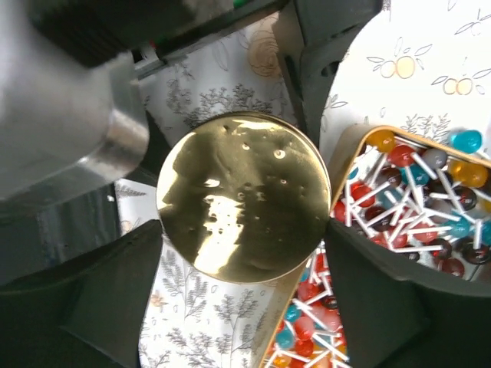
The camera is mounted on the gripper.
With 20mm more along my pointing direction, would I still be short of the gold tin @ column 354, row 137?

yes

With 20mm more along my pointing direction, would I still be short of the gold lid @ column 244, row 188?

no

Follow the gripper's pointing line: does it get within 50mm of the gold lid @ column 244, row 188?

yes

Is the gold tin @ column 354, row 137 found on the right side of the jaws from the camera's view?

yes

